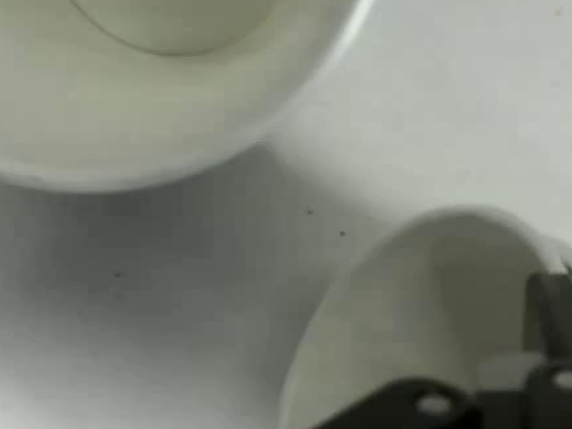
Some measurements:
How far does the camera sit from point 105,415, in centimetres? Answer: 27.8 centimetres
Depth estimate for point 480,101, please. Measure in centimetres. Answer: 25.7 centimetres
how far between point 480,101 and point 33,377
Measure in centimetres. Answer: 14.5 centimetres
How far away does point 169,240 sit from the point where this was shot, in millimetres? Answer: 267 millimetres
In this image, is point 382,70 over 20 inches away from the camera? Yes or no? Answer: no
